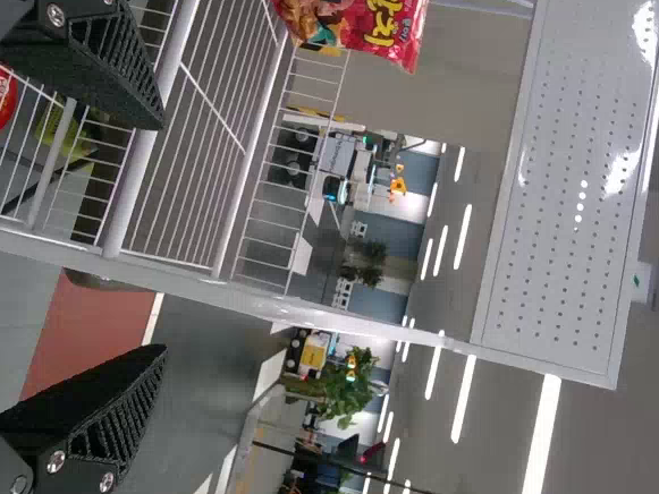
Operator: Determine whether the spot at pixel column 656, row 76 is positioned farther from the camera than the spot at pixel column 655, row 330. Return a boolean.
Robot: false
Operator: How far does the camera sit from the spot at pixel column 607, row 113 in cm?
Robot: 59.4 cm
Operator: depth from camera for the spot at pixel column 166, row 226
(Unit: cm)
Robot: 44.5 cm
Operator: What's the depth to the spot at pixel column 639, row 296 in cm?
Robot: 240.6 cm
